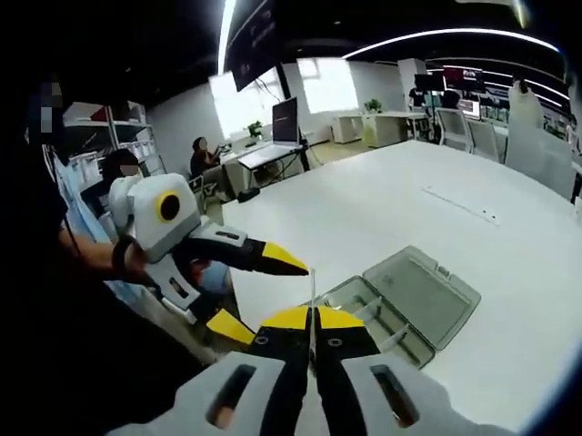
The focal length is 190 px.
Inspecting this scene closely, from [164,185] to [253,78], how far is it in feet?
3.215

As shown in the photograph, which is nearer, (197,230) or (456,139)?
(197,230)

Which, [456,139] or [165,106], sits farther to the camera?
[165,106]

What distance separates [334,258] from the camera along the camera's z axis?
370mm

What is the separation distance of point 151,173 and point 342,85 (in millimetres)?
5207

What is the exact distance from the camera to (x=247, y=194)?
73.9cm

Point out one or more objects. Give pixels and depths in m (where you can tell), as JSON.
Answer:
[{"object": "white table", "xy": [381, 210], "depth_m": 0.473}, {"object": "clear plastic compartment box", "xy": [375, 312]}]

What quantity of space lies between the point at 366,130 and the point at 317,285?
4.504 m

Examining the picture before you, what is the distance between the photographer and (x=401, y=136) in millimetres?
3972

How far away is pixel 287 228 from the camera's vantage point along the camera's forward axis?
50.2 centimetres

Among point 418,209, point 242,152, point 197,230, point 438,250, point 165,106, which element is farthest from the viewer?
point 165,106

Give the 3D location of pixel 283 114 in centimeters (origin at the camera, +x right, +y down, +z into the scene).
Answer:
(-11.7, -56.6, 90.7)

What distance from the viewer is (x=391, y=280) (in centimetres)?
26.3

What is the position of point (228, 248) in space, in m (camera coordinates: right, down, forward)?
(-0.073, 0.026, 0.172)

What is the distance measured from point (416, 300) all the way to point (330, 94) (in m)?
5.614

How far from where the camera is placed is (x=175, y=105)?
3225mm

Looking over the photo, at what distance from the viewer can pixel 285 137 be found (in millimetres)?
938

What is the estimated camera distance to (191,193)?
0.162 meters
